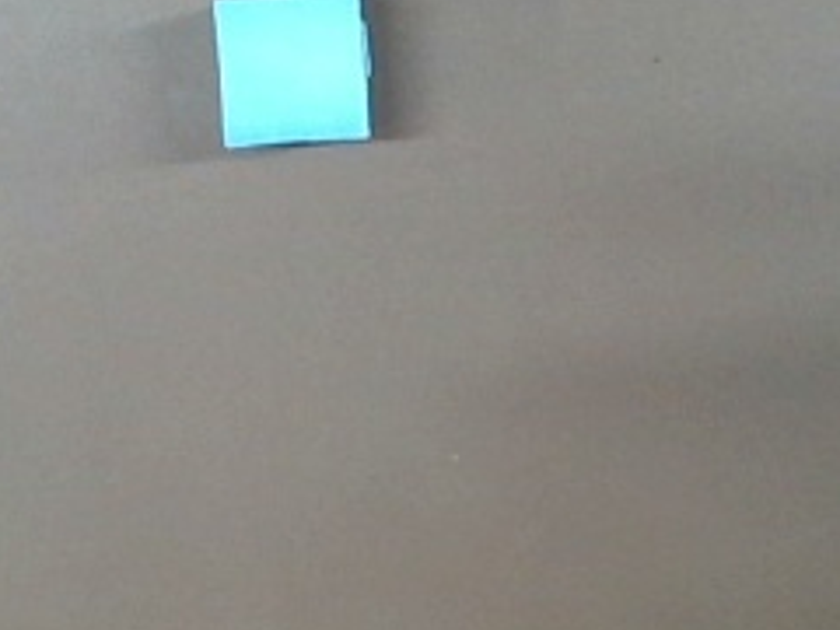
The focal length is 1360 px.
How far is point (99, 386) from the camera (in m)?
0.634
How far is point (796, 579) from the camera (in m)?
0.651
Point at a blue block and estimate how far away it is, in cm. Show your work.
Position in the image: (295, 50)
Edge pixels: (221, 73), (368, 62)
Size in the image = √((368 - 221)² + (73 - 62)²) = 147 px
Physical size ≈ 5.9 cm
Distance from the camera = focal length × physical size / size in the image = 1360 × 5.9 / 147 = 54.6 cm
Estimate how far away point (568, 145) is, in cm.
61.2
